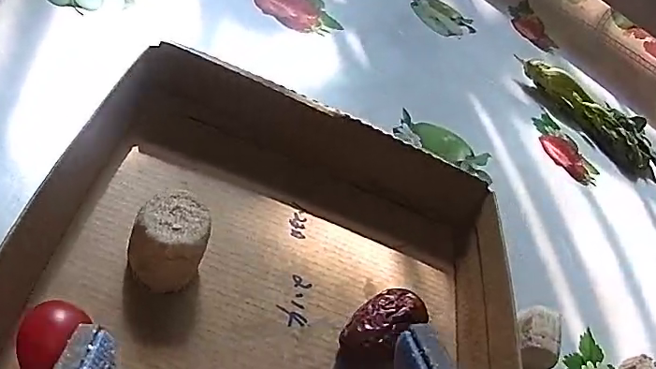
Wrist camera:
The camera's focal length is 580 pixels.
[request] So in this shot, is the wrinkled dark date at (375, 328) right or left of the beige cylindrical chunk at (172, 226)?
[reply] Right
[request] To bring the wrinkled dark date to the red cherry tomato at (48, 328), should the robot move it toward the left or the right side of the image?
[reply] Left
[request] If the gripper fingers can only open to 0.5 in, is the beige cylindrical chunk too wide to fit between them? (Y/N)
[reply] Y
